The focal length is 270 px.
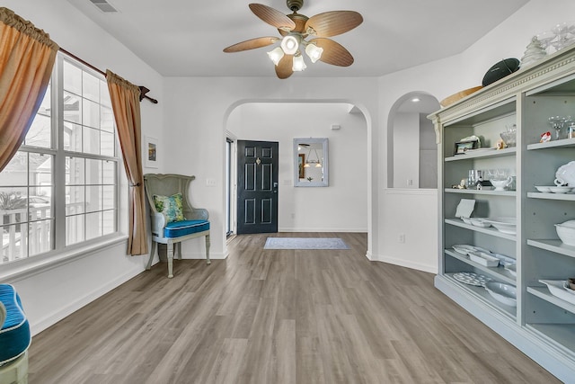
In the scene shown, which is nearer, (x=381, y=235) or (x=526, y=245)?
(x=526, y=245)

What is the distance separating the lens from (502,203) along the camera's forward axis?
2.49m

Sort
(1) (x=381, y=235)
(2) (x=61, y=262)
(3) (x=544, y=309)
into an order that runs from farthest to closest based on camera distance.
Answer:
(1) (x=381, y=235) > (2) (x=61, y=262) > (3) (x=544, y=309)

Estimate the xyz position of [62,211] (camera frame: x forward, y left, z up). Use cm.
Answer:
(229, 188, -17)

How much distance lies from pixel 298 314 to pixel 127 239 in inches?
83.3

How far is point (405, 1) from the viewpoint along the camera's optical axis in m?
2.30

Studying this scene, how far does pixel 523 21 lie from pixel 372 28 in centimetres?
126

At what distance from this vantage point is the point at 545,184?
72.0 inches

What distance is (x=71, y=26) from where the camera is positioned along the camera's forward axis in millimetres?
2355

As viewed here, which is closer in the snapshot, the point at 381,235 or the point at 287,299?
the point at 287,299

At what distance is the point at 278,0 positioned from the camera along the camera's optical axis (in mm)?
2283

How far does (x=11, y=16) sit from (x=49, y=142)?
35.2 inches

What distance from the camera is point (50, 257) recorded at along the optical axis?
2.20 m

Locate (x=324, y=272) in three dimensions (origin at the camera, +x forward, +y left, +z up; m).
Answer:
(3.39, -0.46, -1.00)

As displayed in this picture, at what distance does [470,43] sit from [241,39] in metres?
2.49

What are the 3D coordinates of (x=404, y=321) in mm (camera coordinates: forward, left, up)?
(2201, -942, -1039)

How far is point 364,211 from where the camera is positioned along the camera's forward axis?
6.27 meters

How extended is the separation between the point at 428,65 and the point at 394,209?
192 cm

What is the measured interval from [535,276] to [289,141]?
5.06 metres

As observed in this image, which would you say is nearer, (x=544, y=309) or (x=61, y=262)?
(x=544, y=309)

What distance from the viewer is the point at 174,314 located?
2.32 metres

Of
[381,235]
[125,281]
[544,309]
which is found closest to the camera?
[544,309]

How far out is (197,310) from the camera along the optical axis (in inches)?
94.0
